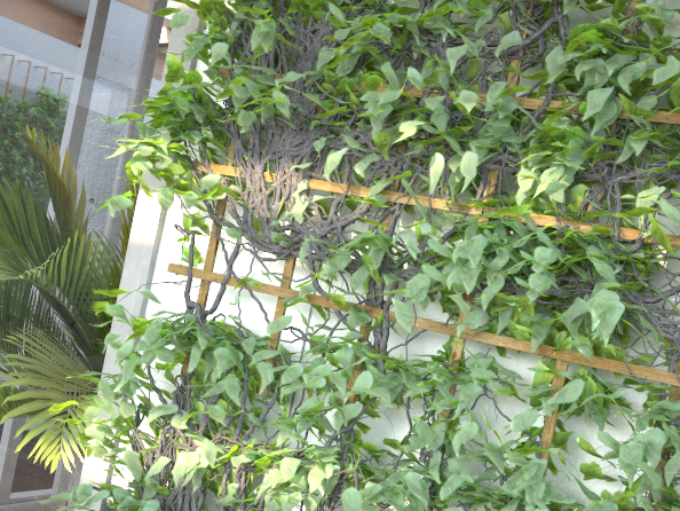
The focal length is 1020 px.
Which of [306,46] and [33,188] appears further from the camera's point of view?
[33,188]

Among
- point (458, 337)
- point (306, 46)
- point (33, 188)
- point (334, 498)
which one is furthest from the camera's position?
point (33, 188)

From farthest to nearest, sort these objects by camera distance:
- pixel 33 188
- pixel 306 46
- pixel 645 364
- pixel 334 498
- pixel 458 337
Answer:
1. pixel 33 188
2. pixel 306 46
3. pixel 334 498
4. pixel 458 337
5. pixel 645 364

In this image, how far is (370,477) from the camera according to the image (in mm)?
1854

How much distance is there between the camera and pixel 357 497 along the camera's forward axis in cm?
178

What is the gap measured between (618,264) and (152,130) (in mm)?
1049

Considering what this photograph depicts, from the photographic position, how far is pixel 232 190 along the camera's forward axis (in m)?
2.14

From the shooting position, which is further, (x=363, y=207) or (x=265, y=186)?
(x=265, y=186)

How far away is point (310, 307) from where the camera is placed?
2.07 meters

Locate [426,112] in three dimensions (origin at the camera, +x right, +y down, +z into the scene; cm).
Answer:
(16, -27, 192)

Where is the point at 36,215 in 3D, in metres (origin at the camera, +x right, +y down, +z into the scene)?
(-0.78, -0.10, 2.65)

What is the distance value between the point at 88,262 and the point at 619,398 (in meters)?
1.37

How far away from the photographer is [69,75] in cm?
265

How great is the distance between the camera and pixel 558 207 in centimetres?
180

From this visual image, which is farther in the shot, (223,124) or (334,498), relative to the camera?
(223,124)

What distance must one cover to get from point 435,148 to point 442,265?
25 centimetres

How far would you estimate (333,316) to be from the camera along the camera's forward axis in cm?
215

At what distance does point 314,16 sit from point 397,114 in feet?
1.04

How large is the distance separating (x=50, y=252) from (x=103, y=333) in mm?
280

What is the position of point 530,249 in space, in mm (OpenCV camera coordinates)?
(334, -11, 1766)

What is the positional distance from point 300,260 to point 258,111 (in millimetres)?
328

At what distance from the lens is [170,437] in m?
2.15

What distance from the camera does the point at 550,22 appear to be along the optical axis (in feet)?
6.01
